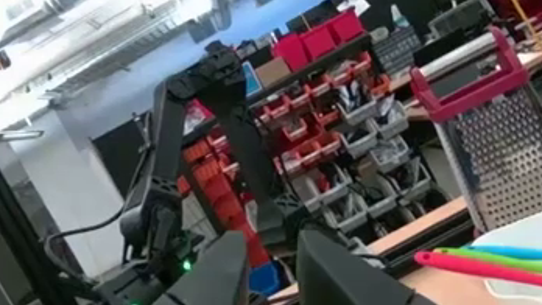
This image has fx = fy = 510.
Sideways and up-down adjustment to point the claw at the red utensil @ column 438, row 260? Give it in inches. right 7.4 in, down 7.3 in
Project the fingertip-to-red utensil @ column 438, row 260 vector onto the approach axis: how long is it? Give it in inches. about 11.9 in
